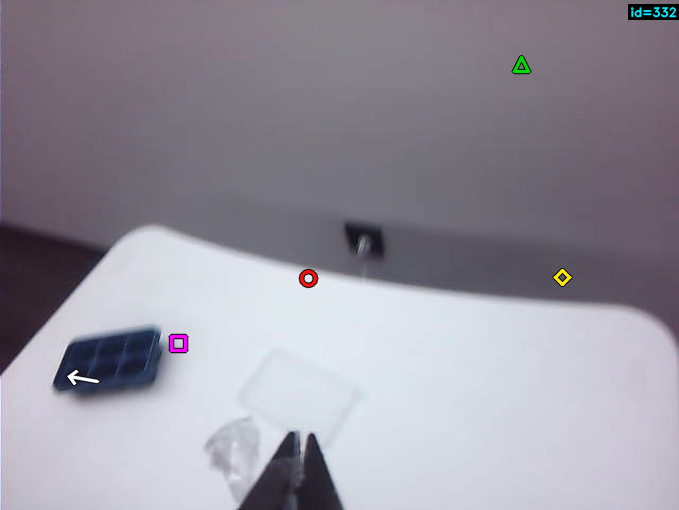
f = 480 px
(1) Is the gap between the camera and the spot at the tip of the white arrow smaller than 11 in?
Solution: No
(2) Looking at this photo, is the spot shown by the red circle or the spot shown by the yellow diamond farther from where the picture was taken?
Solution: The spot shown by the yellow diamond is the farther one.
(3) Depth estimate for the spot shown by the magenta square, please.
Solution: Roughly 22.7 in.
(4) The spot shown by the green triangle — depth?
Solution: About 25.3 in.
